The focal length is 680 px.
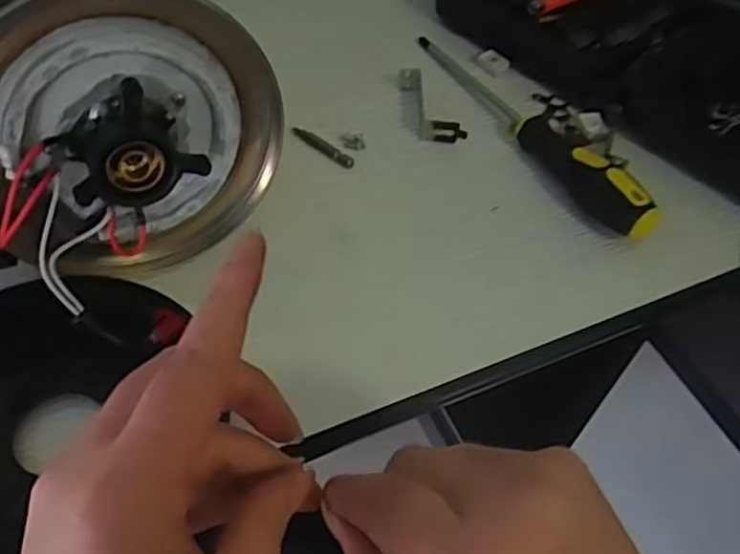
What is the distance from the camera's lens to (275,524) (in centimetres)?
20.1

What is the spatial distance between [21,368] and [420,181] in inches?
9.48

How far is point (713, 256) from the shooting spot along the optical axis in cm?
39.4

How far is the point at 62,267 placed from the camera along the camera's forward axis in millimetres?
313

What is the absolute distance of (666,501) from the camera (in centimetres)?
53.9

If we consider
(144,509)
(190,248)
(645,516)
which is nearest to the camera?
(144,509)

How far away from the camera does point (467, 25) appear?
511 mm

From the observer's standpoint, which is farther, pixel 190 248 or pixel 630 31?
pixel 630 31

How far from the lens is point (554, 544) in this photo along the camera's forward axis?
0.169 m

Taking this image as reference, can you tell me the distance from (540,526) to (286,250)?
236 millimetres

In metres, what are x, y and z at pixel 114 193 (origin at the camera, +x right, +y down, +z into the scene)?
(-0.111, -0.036, 0.296)

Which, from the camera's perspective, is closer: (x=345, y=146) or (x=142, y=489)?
(x=142, y=489)

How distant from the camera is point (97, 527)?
0.153m

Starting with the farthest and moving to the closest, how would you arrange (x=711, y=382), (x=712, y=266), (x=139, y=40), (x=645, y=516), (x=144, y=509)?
(x=645, y=516) > (x=711, y=382) > (x=712, y=266) > (x=139, y=40) > (x=144, y=509)

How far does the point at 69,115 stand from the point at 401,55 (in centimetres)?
26.0

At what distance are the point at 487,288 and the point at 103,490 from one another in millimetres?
259

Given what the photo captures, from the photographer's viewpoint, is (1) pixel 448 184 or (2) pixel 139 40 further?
(1) pixel 448 184

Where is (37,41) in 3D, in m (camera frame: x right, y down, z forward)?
(-0.132, -0.093, 0.270)

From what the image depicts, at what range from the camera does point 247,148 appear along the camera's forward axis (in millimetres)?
340

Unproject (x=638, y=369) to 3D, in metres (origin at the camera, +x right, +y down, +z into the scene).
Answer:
(0.220, 0.076, 0.558)

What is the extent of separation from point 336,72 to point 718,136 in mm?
259

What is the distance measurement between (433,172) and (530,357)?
0.136 meters

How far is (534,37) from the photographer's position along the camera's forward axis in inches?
19.62
